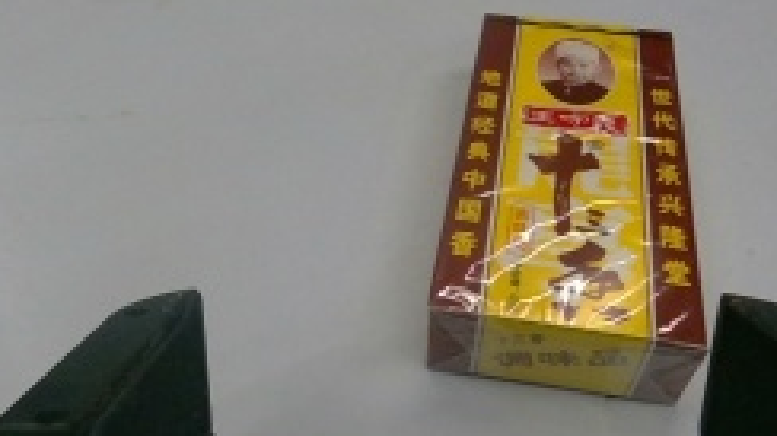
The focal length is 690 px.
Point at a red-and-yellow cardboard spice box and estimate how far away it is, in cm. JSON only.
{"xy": [568, 284], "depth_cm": 14.9}
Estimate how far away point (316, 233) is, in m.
0.192
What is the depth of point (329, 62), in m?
0.242
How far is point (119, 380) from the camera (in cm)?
7.3
